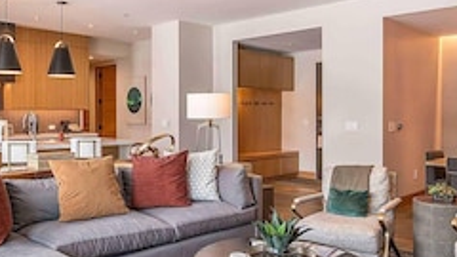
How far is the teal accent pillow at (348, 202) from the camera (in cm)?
401.2
